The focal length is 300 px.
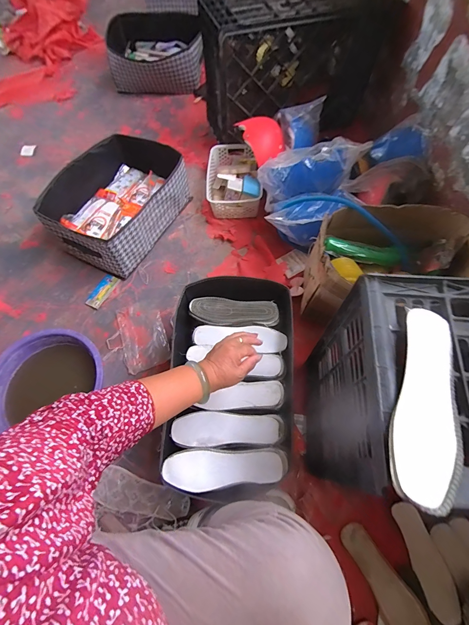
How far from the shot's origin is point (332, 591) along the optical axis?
285 millimetres

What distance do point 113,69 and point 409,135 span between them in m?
1.289

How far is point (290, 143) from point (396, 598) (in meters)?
1.218

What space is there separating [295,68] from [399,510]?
1381mm

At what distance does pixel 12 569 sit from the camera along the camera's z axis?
0.185 metres

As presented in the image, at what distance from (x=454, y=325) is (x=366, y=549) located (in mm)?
557

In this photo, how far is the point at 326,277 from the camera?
0.677 meters

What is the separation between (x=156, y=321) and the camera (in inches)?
35.49

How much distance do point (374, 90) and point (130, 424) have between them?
4.935 ft

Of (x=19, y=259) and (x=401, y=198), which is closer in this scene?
(x=401, y=198)

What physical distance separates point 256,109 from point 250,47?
0.187m

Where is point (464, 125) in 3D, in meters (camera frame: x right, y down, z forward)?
(0.594, -0.484, 0.767)

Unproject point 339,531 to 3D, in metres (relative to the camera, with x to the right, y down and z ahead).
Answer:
(0.238, 0.496, 0.673)

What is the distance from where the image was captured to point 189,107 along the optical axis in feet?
4.608

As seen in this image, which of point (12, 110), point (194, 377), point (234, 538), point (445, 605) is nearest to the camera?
point (234, 538)

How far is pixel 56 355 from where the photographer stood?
85.5cm

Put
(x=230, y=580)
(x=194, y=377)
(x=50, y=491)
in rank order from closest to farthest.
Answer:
(x=50, y=491)
(x=230, y=580)
(x=194, y=377)

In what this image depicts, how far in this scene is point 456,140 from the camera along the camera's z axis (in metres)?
0.797

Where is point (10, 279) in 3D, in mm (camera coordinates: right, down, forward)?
(-787, -118, 1043)

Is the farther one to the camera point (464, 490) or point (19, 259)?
point (19, 259)

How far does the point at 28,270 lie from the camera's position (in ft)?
3.421

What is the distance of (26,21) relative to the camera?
156.9 centimetres

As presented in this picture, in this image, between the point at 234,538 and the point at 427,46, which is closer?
the point at 234,538
